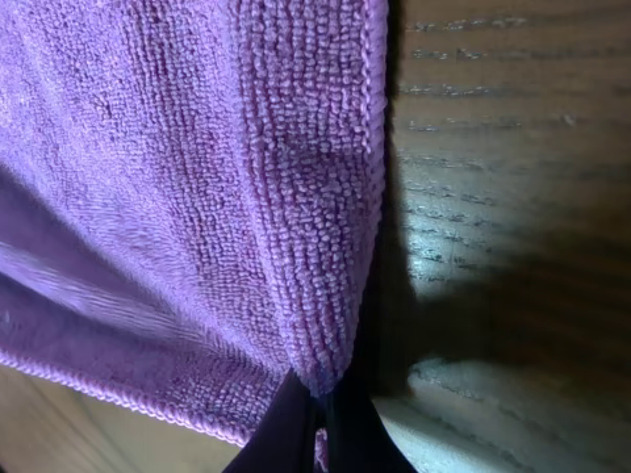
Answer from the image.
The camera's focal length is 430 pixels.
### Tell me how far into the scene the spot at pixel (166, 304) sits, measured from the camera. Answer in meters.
0.126 m.

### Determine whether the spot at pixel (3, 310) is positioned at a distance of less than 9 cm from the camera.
No.

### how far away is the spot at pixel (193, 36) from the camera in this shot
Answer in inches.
3.6 in.

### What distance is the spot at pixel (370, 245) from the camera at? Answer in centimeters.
8.1 cm.

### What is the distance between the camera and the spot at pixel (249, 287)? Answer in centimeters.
10.2 cm.

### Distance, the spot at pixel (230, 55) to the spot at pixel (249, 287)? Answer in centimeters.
5.1 cm.

